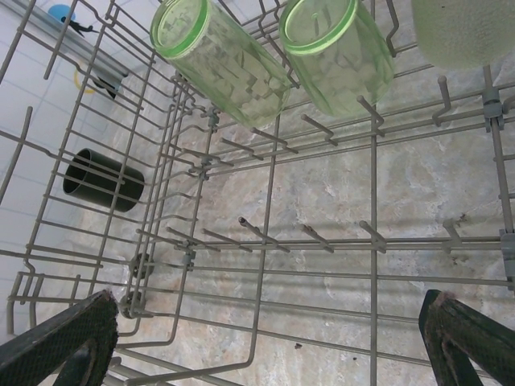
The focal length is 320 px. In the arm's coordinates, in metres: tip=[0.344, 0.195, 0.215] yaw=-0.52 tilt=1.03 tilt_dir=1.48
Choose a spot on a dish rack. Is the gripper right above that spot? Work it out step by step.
Dish rack: at (213, 162)
Spot straight below the gripper: (405, 326)
Error right in the image ≈ -0.218 m
Error up in the image ≈ 0.217 m
Image right, in the arm's axes = (cos(yaw), sin(yaw)) = (cos(-0.52), sin(-0.52)) = (0.868, -0.497)
Image up, in the arm's axes = (-sin(yaw), cos(yaw)) = (0.497, 0.868)
Move = error right · image right + error up · image up = -0.218 · (0.868, -0.497) + 0.217 · (0.497, 0.868) = (-0.081, 0.297) m
Goal = tip + move = (0.344, 0.195) + (-0.081, 0.297) = (0.263, 0.492) m
Distance to move = √((-0.081)² + 0.297²) = 0.308 m
Lined up (within 0.02 m)? 0.308 ≥ 0.02, so no
